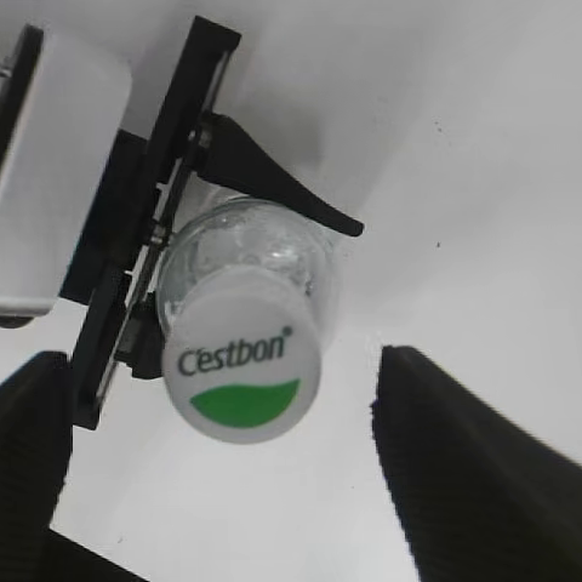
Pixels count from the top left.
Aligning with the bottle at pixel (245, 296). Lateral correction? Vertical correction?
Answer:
right by 0.2 in; up by 0.8 in
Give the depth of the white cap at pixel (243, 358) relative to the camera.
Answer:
4.4 in
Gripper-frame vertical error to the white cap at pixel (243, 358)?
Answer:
up by 0.5 in
